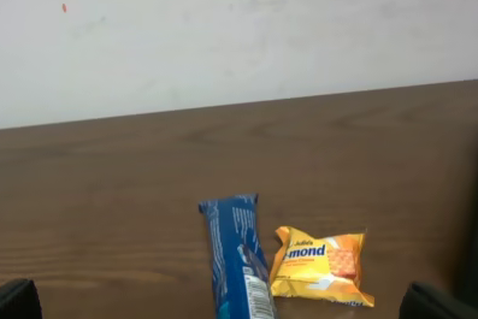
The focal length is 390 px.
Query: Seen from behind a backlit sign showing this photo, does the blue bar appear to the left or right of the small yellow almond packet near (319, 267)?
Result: right
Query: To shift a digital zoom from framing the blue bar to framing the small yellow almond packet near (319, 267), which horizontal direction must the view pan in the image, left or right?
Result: right
